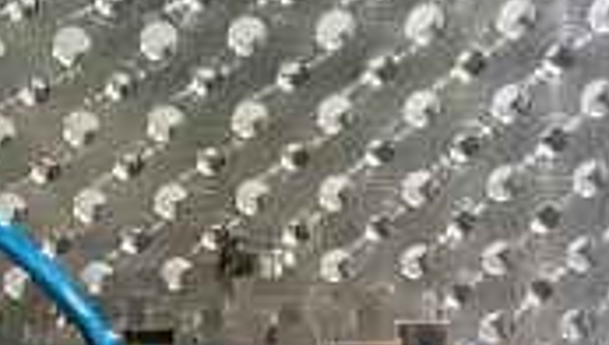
the spot at pixel (x=128, y=322) distance from lens: 26.8 cm
the spot at pixel (x=163, y=322) distance from viewpoint: 27.0 cm
spatial distance the spot at pixel (x=311, y=44) to the spot at pixel (x=128, y=322): 8.5 cm
